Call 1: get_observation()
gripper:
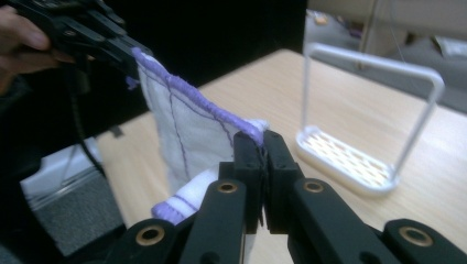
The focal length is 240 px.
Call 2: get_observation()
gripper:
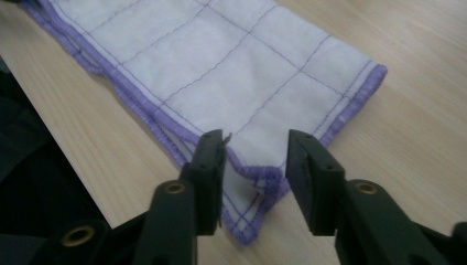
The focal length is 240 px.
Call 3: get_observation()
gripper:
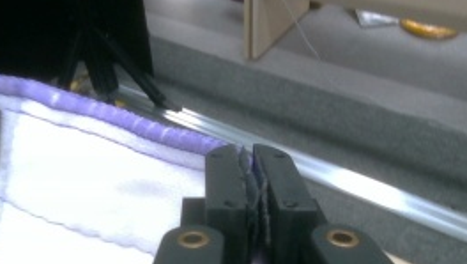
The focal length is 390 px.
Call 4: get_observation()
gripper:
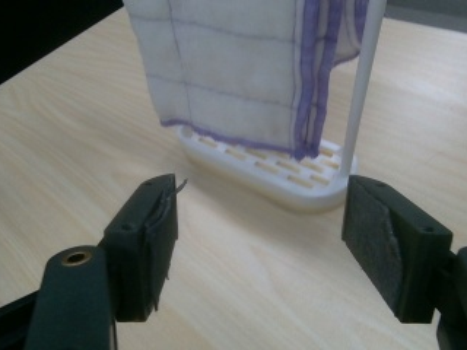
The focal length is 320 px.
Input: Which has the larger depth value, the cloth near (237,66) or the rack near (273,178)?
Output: rack
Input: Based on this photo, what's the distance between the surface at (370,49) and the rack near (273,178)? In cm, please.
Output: 11.3
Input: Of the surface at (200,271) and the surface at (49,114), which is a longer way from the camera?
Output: surface at (49,114)
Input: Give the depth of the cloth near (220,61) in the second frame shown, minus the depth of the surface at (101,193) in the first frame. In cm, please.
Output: -102.8
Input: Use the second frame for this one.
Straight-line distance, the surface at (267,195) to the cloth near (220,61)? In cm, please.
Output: 10.1
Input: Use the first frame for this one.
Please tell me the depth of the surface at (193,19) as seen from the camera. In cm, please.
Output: 123.9
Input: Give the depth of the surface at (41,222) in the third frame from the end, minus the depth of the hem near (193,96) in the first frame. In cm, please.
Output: 5.5
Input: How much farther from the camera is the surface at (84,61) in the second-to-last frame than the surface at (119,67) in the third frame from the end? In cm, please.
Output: 132.8
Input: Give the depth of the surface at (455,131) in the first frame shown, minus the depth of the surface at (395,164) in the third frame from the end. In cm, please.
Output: 30.7
